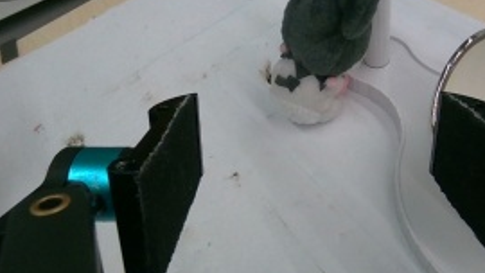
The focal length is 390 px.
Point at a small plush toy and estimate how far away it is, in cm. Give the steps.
Position in the image: (331, 9)
Edges: (284, 16), (368, 45)
Size in the image = √((368 - 284)² + (45 - 16)²) = 89 px
Physical size ≈ 5.7 cm
Depth = focal length × physical size / size in the image = 390 × 5.7 / 89 = 25.0 cm
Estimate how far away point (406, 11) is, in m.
0.362
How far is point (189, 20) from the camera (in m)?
0.425
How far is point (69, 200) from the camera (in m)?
0.063
